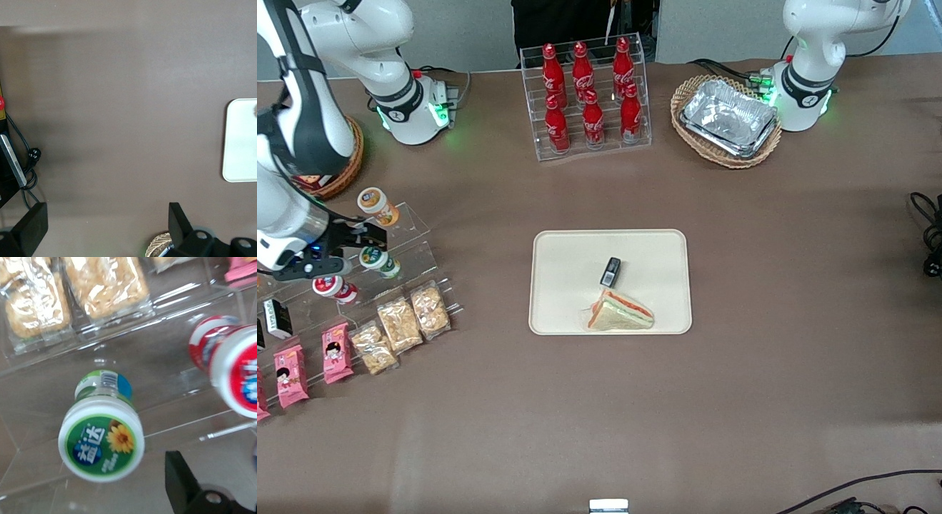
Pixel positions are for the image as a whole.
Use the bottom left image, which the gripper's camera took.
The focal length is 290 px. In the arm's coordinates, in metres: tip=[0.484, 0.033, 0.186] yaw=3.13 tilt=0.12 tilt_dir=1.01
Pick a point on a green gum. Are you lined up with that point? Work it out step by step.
Green gum: at (100, 440)
Spot straight below the gripper: (88, 431)
Error right in the picture: about 0.007 m
Error up in the picture: about -0.006 m
Picture right, in the arm's axes = (cos(yaw), sin(yaw)) = (cos(3.13), sin(3.13)) = (-1.000, 0.012)
Picture up, in the arm's axes = (-sin(yaw), cos(yaw)) = (-0.012, -1.000)
Move = error right * picture right + error up * picture up = 0.007 * (-1.000, 0.012) + (-0.006) * (-0.012, -1.000) = (-0.007, 0.006) m
New position = tip + move = (0.484, 0.033) + (-0.007, 0.006) = (0.477, 0.039) m
Length of the move = sqrt((-0.007)^2 + 0.006^2) = 0.009 m
Lined up (within 0.02 m)? 0.009 < 0.02, so yes
